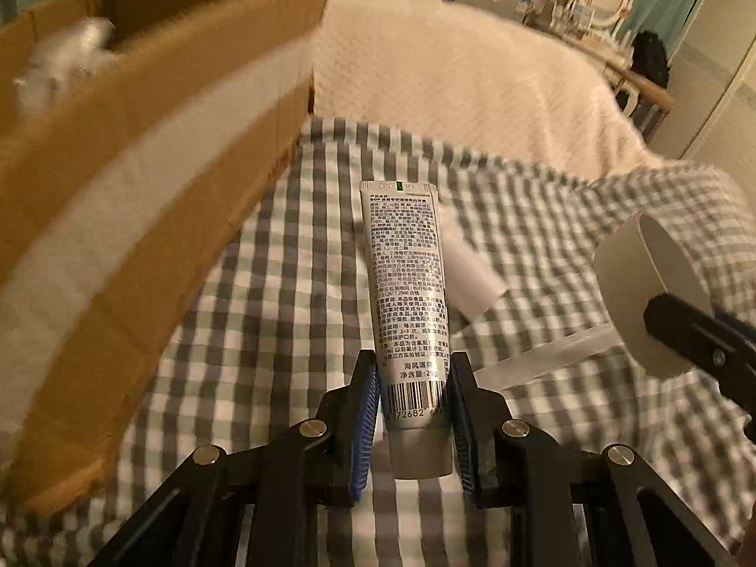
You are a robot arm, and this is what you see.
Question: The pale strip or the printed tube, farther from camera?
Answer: pale strip

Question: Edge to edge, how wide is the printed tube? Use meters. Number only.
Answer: 0.024

